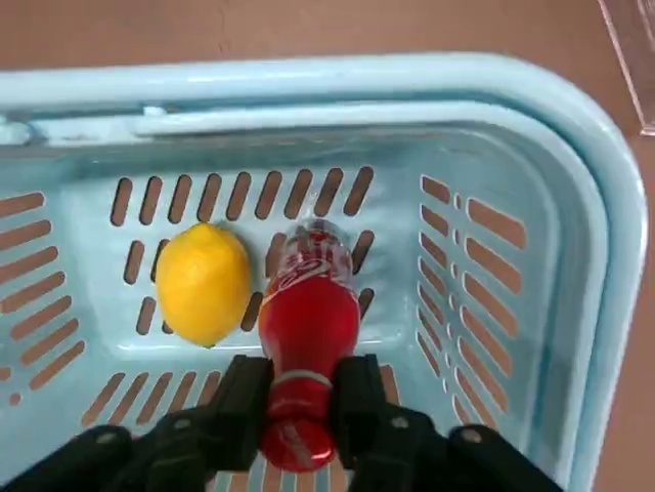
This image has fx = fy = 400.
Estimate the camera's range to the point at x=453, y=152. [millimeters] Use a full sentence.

The point at x=453, y=152 appears at a camera distance of 199 millimeters.

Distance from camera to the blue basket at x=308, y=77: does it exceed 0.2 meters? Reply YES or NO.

NO

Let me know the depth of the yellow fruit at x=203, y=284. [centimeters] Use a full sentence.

The z-distance from the camera to the yellow fruit at x=203, y=284 is 25.3 centimeters.

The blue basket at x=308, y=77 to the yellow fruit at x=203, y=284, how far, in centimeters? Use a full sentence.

The real-world distance between the blue basket at x=308, y=77 and the yellow fruit at x=203, y=284 is approximately 18.4 centimeters.

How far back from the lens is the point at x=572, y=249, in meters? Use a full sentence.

The distance from the camera to the point at x=572, y=249 is 0.122 meters.

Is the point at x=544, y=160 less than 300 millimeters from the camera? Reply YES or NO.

YES

